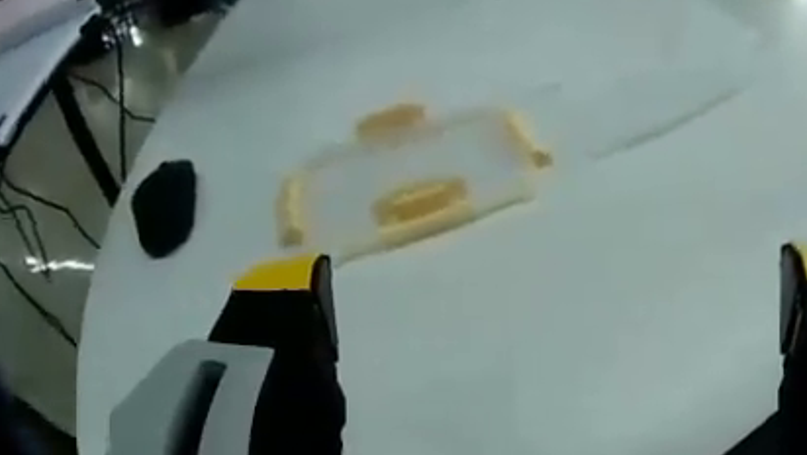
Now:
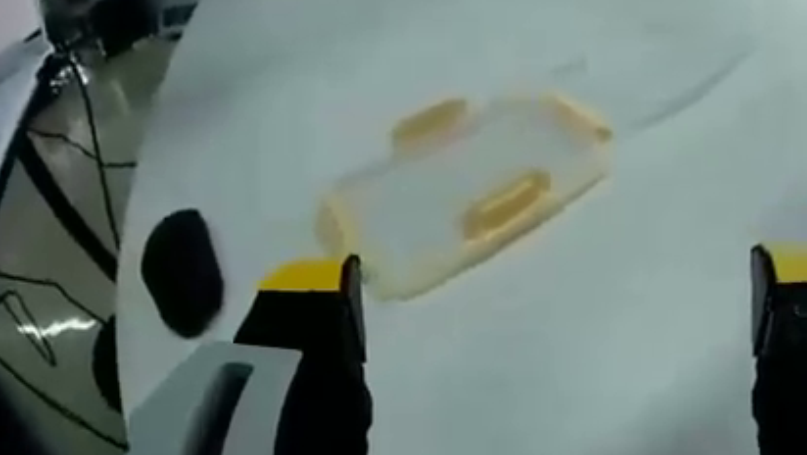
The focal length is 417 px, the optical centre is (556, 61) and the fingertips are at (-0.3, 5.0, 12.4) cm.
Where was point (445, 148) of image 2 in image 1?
[401, 146]
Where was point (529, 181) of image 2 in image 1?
[443, 186]
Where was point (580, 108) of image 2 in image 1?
[526, 131]
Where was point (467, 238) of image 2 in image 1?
[380, 224]
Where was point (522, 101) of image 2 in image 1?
[478, 114]
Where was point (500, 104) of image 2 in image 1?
[458, 115]
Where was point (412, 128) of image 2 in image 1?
[375, 123]
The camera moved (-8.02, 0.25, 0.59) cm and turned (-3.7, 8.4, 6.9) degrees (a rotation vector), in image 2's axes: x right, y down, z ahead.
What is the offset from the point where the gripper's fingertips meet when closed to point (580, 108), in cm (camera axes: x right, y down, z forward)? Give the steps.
In image 1: (526, 131)
Lens distortion: small
With the camera's turn undone = (526, 131) rotated by (3.7, -8.4, -6.9) degrees = (471, 112)
Disparity in x = 471 − 580 = -109 px
Pixels from centre = 471 − 556 = -85 px
Depth = (focal length × move right − pixels from centre × move ahead) / disparity = (417 × (-8.02) − (-85) × 0.59) / (-109) = (-3344.34 − (-50.15)) / (-109) = -3294.19 / (-109) = 30.2 cm
Right of the camera = (x − centre x) × depth / focal length = (580 − 556) × 30.2 / 417 = 1.7 cm
Down from the camera = (y − centre y) × depth / focal length = (108 − 61) × 30.2 / 417 = 3.4 cm
Offset = (right, down, depth) − fingertips = (1.7, 3.4, 30.2) − (-0.3, 5.0, 12.4) = (2.0, -1.6, 17.8) cm
Between the fingers? no
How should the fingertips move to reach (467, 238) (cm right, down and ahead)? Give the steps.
In image 1: (380, 224)
Lens distortion: too large to triangulate
Depth ≈ 20.8 cm
Right of the camera ≈ -4.9 cm
Down from the camera ≈ 9.5 cm
Offset = (right, down, depth) − fingertips = (-4.9, 9.5, 20.8) − (-0.3, 5.0, 12.4) = (-4.6, 4.5, 8.4) cm
Between the fingers? no
